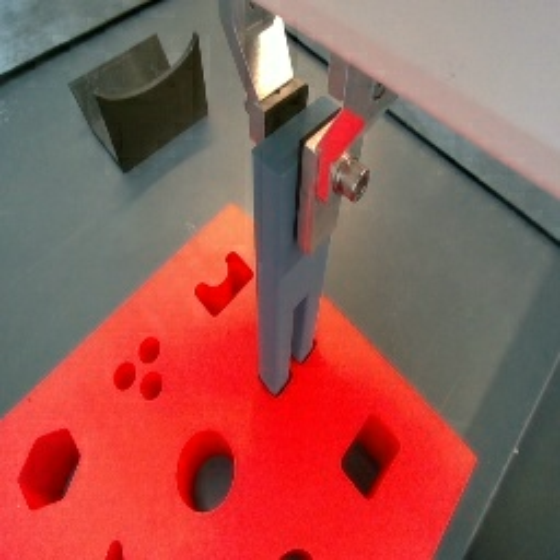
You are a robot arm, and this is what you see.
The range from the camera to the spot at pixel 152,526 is 194mm.
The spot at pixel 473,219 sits 353mm from the camera.
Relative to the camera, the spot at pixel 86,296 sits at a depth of 317mm.
